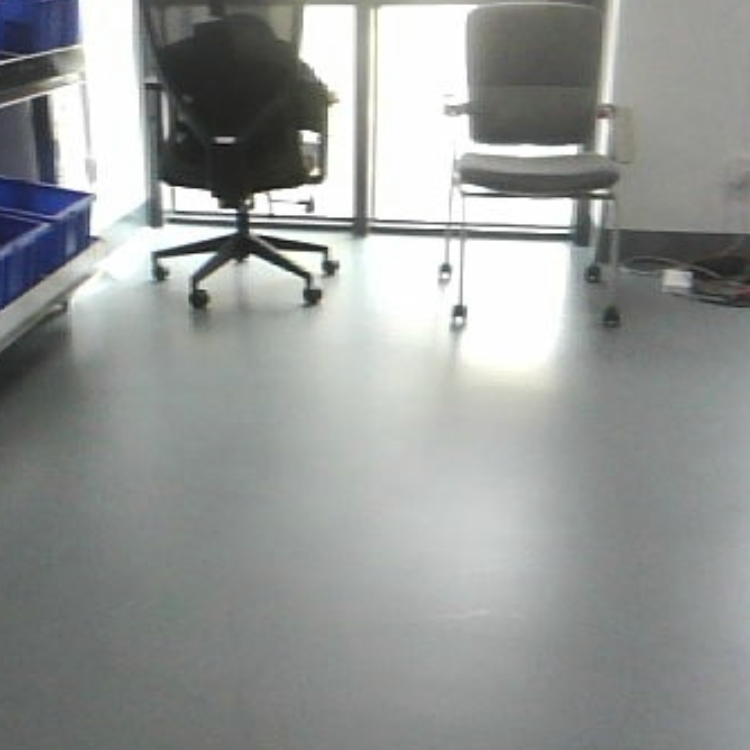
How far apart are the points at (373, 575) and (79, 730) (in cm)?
63.2
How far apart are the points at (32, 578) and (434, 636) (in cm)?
69.7
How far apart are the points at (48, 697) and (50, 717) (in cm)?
5.7
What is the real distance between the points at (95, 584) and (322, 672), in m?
0.436
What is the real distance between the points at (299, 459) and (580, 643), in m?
0.866
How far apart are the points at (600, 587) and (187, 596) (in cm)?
69.9
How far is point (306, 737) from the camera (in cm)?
150.3
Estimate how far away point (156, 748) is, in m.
1.489
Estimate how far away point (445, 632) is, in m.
1.762
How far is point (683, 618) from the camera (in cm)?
176.9
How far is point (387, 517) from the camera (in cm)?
212.0
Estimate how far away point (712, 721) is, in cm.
153.9
